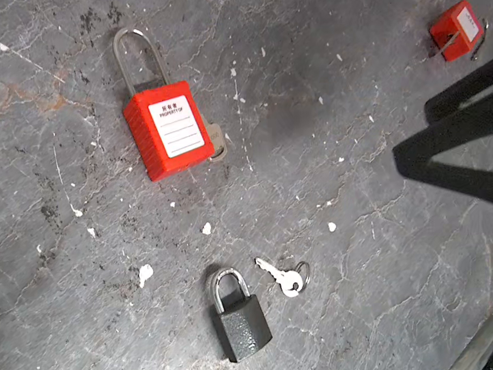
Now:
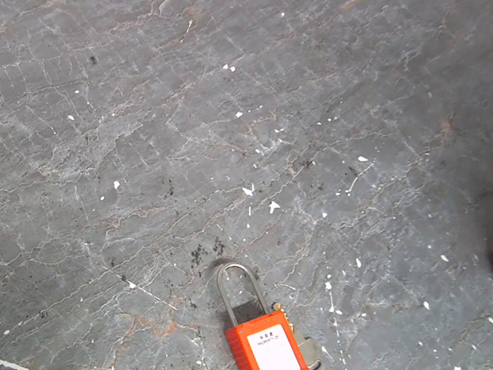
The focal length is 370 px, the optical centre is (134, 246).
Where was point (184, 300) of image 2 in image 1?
[73, 71]
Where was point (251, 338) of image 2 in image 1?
[153, 108]
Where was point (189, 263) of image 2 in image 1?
[78, 29]
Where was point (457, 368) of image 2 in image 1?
[341, 158]
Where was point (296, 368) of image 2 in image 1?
[200, 142]
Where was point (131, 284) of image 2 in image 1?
[2, 45]
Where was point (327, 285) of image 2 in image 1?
[232, 72]
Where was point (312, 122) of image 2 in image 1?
out of view
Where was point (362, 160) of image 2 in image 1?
out of view
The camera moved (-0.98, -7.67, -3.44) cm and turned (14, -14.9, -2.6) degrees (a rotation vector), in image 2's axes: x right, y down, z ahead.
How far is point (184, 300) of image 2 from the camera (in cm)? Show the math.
In image 1: (73, 71)
Lens distortion: small, but non-square pixels can throw off triangulation
Depth ≈ 27.0 cm
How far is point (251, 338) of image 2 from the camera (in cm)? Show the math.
In image 1: (153, 108)
Lens distortion: small, but non-square pixels can throw off triangulation
Depth ≈ 24.6 cm
